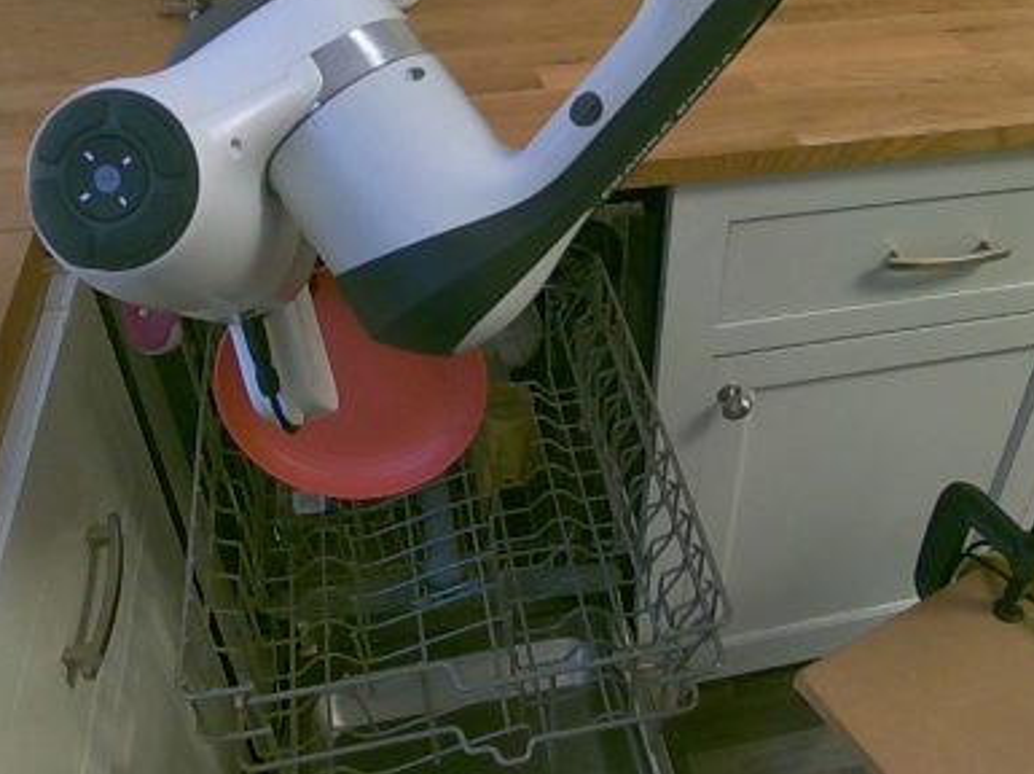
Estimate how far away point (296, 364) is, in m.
0.566
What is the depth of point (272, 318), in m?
0.565
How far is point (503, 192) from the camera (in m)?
0.426
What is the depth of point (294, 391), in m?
0.566
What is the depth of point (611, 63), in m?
0.411
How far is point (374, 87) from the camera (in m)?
0.433
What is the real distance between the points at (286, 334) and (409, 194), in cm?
17.5
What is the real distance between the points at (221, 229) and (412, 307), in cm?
8.2
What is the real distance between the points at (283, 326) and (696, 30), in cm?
28.7
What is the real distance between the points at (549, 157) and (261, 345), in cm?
21.5
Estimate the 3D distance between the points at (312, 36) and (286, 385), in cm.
21.0
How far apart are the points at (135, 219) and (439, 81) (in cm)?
14.2
